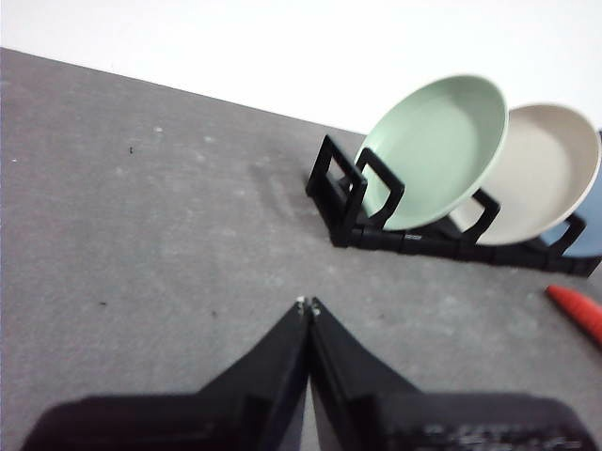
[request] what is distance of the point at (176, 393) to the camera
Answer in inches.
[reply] 9.7 inches
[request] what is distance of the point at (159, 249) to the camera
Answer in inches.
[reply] 13.8 inches
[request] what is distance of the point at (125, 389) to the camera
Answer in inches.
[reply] 9.4 inches
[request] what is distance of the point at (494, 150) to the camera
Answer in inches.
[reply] 16.6 inches
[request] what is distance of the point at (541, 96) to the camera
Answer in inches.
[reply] 36.3 inches
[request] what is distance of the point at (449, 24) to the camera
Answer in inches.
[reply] 30.9 inches
